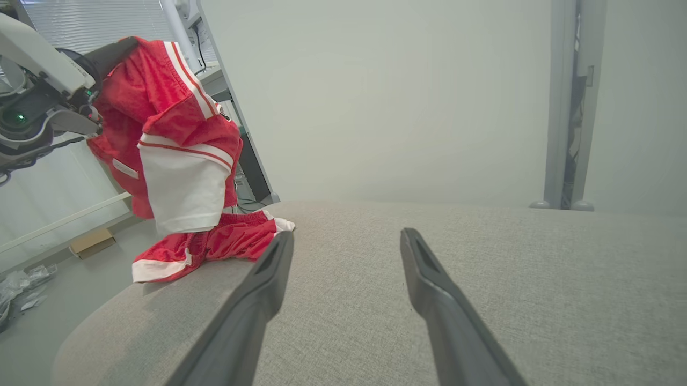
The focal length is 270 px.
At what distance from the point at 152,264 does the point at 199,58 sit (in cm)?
118.2

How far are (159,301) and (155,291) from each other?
0.139ft

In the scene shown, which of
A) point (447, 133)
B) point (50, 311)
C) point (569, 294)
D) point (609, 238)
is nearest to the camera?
point (569, 294)

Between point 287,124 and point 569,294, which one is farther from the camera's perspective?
point 287,124

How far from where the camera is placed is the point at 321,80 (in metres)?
0.740

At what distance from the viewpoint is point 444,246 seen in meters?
0.293

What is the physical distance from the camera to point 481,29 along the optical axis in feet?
1.599

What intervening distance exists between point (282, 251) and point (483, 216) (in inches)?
12.77

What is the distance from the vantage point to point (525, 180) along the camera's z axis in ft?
1.846

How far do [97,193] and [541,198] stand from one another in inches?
115.63

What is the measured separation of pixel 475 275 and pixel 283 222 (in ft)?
0.865

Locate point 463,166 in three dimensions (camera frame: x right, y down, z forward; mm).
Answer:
(286, -109, 623)

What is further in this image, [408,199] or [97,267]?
[97,267]

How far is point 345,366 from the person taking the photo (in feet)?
0.642

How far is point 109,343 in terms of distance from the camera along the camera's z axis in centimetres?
31.3

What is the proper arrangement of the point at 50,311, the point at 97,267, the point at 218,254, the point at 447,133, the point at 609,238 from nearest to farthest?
1. the point at 609,238
2. the point at 218,254
3. the point at 447,133
4. the point at 50,311
5. the point at 97,267

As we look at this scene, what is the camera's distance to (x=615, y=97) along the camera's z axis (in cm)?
42.2

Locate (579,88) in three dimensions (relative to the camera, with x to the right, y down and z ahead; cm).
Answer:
(41.9, -22.1, 45.0)

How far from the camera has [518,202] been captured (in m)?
0.590

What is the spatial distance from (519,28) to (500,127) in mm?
176

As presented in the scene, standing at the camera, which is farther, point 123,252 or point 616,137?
point 123,252

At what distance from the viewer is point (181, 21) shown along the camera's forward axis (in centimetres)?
112.1

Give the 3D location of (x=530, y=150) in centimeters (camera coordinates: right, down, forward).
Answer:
(38.3, -12.7, 53.2)
